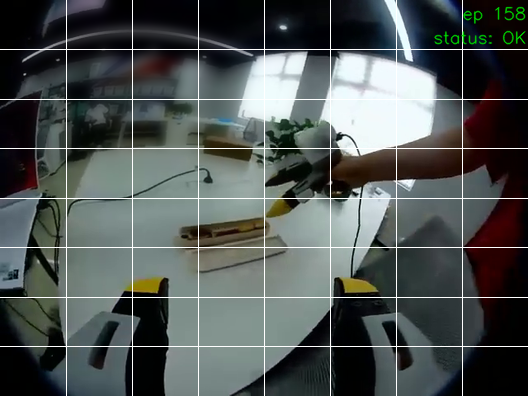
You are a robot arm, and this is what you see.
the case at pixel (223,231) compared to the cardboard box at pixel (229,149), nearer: The case.
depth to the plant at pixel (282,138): 1.076 metres.
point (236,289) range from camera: 0.296 metres.
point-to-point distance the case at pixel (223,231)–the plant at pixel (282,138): 0.841 metres.
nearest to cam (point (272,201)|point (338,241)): Point (338,241).
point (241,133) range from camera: 3.415 metres.
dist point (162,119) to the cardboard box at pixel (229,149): 2.302 metres.
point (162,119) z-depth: 2.435 metres.
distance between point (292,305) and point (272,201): 0.431 metres.
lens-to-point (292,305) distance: 0.287 metres.
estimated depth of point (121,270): 0.240 metres.
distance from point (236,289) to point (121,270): 0.232 metres.
